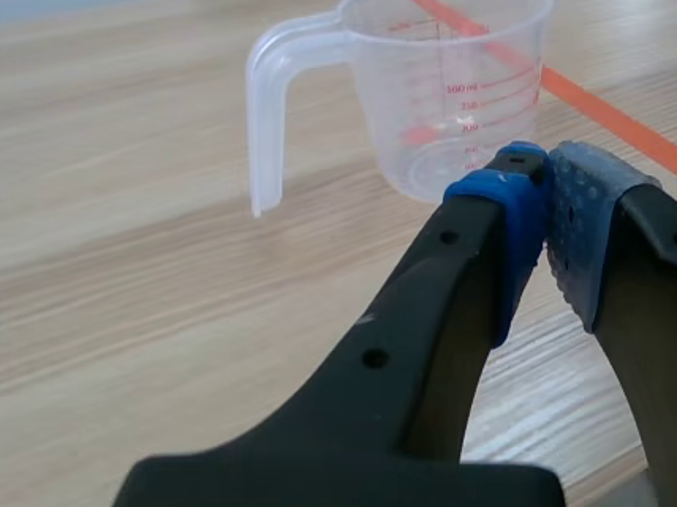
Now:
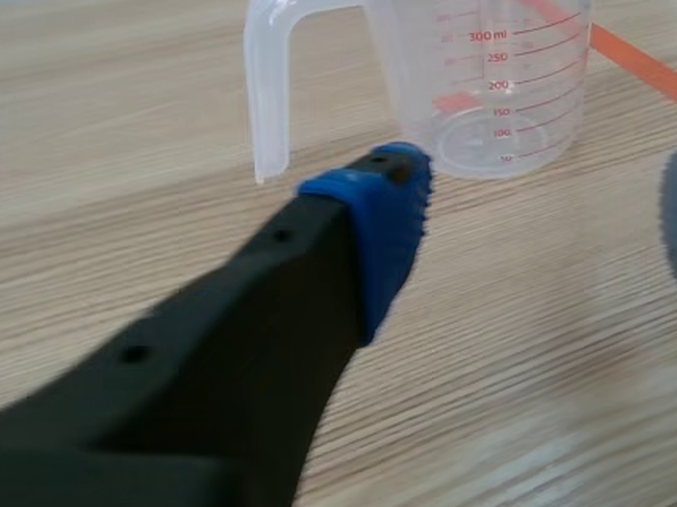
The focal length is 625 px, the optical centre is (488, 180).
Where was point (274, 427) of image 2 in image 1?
on the gripper
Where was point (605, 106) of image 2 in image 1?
[549, 136]
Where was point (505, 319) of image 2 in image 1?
hidden
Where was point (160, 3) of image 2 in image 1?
[112, 40]
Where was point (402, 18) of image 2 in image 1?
[388, 74]
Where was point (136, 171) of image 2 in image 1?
[130, 208]
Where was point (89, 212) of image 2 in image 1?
[93, 249]
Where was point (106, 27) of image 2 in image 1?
[61, 65]
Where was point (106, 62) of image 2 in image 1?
[71, 102]
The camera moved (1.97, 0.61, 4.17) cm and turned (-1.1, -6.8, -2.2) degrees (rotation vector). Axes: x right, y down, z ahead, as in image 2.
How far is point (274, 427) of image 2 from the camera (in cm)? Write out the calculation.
In image 1: it moves with the camera, so can't triangulate
Estimated depth ≈ 9.0 cm
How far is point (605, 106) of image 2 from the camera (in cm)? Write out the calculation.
In image 1: (549, 136)
Lens distortion: small
Without the rotation = (549, 136) rotated by (1.1, 6.8, 2.2) degrees = (627, 127)
Parallax in x = 627 - 605 = 22 px
Pixels from centre = 627 - 488 = 139 px
Depth = (focal length * move right - pixels from centre * move ahead) / parallax = (625 * 1.97 - 139 * 4.17) / 22 = (1231.25 - 579.63) / 22 = 651.62 / 22 = 29.6 cm
